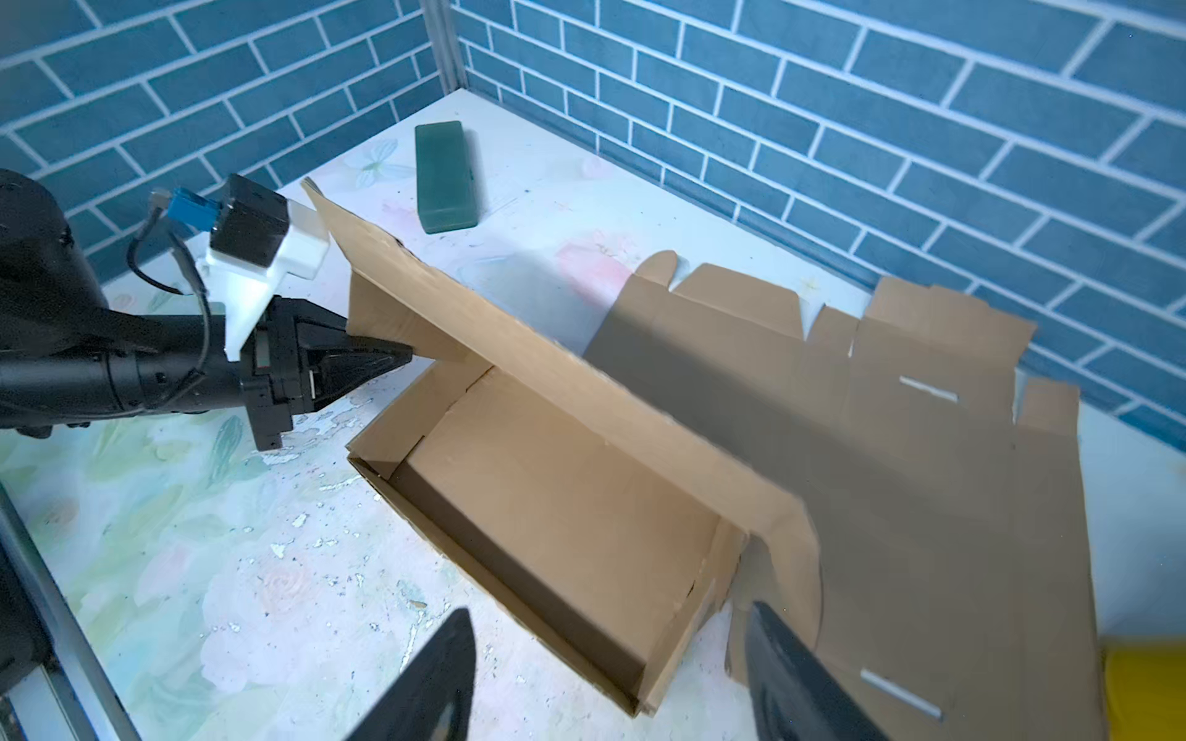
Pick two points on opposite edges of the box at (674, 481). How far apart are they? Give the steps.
Actual size ~ 62.1 cm
Edges: (364, 430), (1086, 550)
Apparent size = sqrt((1086 - 364)**2 + (550 - 430)**2) = 732 px
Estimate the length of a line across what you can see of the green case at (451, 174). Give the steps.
Actual size ~ 7.2 cm
Edges: (417, 180), (472, 172)
Apparent size = sqrt((472 - 417)**2 + (180 - 172)**2) = 56 px
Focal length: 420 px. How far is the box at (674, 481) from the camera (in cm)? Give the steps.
Distance = focal length * actual size / apparent size = 420 * 62.1 / 732 = 35.6 cm
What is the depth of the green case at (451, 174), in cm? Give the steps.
Distance = focal length * actual size / apparent size = 420 * 7.2 / 56 = 54.0 cm
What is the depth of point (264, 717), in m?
0.294
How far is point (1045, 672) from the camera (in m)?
0.315
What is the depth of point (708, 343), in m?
0.460
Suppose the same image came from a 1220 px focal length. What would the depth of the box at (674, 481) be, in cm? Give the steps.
Distance = focal length * actual size / apparent size = 1220 * 62.1 / 732 = 103.5 cm
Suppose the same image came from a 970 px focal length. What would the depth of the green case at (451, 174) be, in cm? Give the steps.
Distance = focal length * actual size / apparent size = 970 * 7.2 / 56 = 124.7 cm
